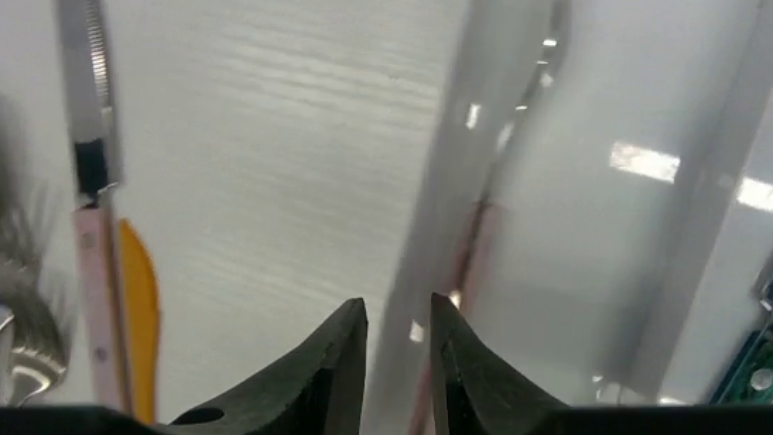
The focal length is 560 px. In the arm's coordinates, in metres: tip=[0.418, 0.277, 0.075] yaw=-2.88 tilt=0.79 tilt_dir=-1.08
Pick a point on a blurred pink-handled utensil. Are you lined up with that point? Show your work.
Blurred pink-handled utensil: at (478, 228)
Going straight down, the gripper lands at: (430, 281)
Error right in the picture ~ 0.017 m
Error up in the picture ~ 0.019 m
Picture right, in the arm's axes = (cos(yaw), sin(yaw)) = (cos(-2.88), sin(-2.88)) = (-0.966, -0.259)
Picture up, in the arm's axes = (-sin(yaw), cos(yaw)) = (0.259, -0.966)
Move = error right * picture right + error up * picture up = 0.017 * (-0.966, -0.259) + 0.019 * (0.259, -0.966) = (-0.012, -0.023) m
New position = tip + move = (0.418, 0.277) + (-0.012, -0.023) = (0.406, 0.254) m
Distance to move = sqrt((-0.012)**2 + (-0.023)**2) = 0.026 m
Lined up (within 0.02 m)? 0.026 >= 0.02, so no
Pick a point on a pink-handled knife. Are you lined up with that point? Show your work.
Pink-handled knife: at (96, 249)
Going straight down, the gripper lands at: (430, 281)
Error right in the picture ~ -0.135 m
Error up in the picture ~ 0.008 m
Picture right, in the arm's axes = (cos(yaw), sin(yaw)) = (cos(-2.88), sin(-2.88)) = (-0.966, -0.259)
Picture up, in the arm's axes = (-sin(yaw), cos(yaw)) = (0.259, -0.966)
Move = error right * picture right + error up * picture up = -0.135 * (-0.966, -0.259) + 0.008 * (0.259, -0.966) = (0.132, 0.027) m
New position = tip + move = (0.418, 0.277) + (0.132, 0.027) = (0.550, 0.304) m
Distance to move = sqrt(0.132**2 + 0.027**2) = 0.135 m
Lined up (within 0.02 m)? 0.135 >= 0.02, so no
